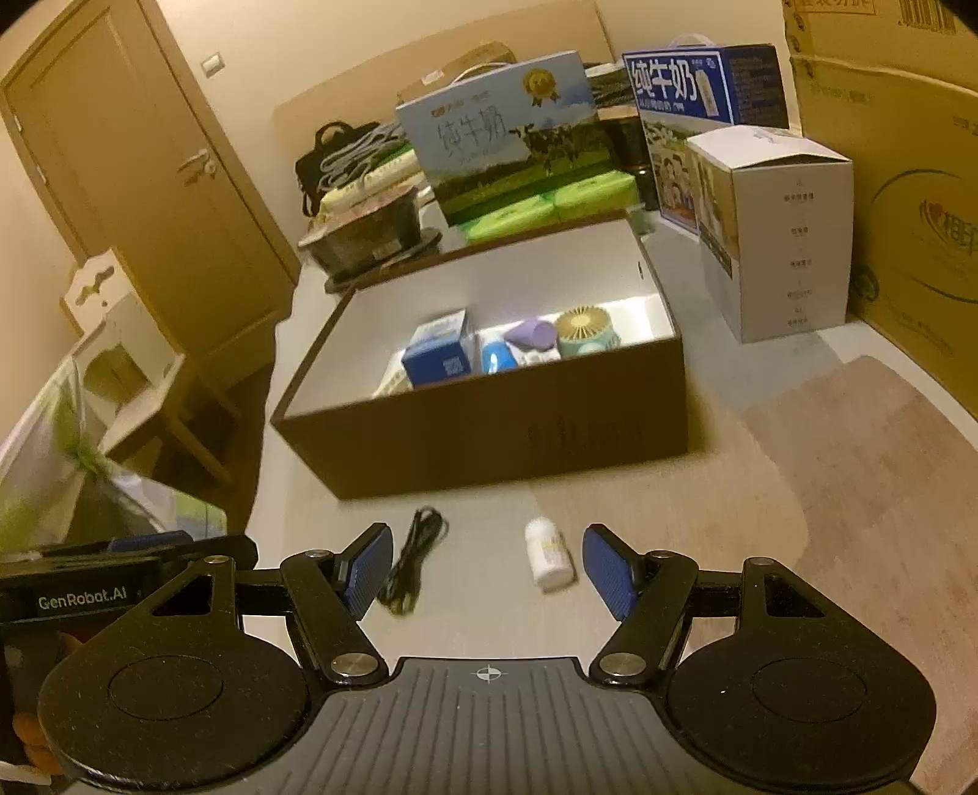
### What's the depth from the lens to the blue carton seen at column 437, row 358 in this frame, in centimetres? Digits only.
45.9

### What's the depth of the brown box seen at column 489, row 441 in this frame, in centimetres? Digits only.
35.6

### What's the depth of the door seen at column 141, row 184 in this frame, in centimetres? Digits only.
127.9

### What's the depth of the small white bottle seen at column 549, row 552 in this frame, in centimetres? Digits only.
30.4

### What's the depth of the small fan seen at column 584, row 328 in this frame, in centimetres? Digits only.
45.1

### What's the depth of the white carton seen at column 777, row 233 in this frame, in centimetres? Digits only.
31.9

